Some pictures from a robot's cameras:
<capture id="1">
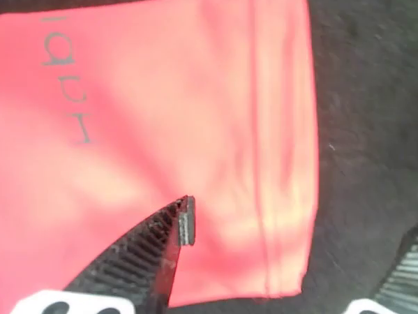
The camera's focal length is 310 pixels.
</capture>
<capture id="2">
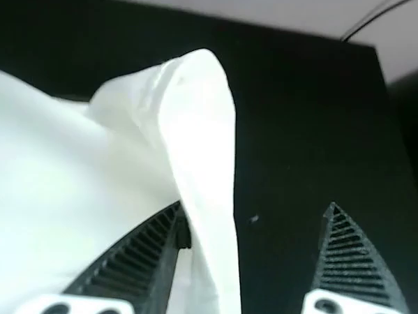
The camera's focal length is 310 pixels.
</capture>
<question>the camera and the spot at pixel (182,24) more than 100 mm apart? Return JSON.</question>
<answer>{"estimate": true}</answer>
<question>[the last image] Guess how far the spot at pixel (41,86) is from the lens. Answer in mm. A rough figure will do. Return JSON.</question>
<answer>{"estimate_mm": 246}</answer>
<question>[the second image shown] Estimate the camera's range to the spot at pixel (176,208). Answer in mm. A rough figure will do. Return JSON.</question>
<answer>{"estimate_mm": 125}</answer>
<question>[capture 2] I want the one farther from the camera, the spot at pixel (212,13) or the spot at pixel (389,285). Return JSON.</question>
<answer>{"estimate": "spot at pixel (212,13)"}</answer>
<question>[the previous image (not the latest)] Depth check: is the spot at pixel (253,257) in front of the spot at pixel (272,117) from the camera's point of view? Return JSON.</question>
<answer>{"estimate": false}</answer>
